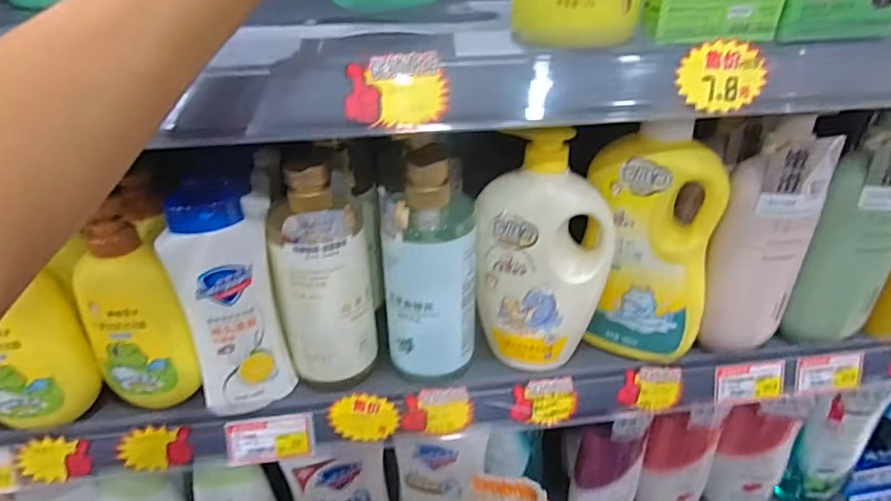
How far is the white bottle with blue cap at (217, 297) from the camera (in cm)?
46.1
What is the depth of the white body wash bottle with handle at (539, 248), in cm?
48.6
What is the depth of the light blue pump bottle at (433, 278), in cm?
49.3
